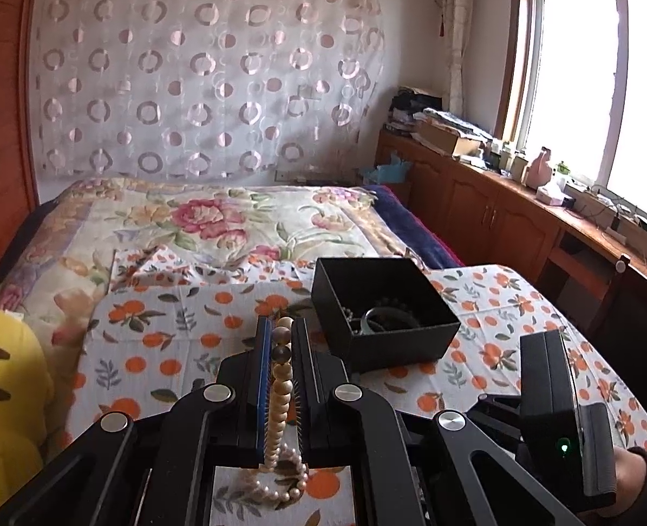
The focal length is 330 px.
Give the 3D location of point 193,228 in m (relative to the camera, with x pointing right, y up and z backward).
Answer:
(-0.432, 0.112, -1.044)

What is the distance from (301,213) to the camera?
128.0cm

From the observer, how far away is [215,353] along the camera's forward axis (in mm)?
308

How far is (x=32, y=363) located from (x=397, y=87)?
2.523 meters

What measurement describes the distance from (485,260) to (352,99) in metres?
1.351

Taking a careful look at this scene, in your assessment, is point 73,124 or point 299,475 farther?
point 73,124

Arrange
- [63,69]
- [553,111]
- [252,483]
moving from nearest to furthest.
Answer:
1. [252,483]
2. [63,69]
3. [553,111]

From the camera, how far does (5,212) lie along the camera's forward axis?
665mm

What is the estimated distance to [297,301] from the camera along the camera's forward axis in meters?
0.403

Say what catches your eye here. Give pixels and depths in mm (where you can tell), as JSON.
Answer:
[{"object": "pearl necklace", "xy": [279, 396]}, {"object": "floral quilt", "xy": [201, 223], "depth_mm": 1083}]

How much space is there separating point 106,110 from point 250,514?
2.116m

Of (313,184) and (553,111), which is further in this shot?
(313,184)

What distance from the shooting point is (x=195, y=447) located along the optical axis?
5.7 cm

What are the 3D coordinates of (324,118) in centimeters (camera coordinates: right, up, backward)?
(2.5, 95.9, -208.7)

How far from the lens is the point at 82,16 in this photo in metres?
1.129

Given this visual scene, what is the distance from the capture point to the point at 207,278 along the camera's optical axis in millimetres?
756

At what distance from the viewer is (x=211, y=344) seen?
31.8 cm

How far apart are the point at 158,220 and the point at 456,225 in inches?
59.17
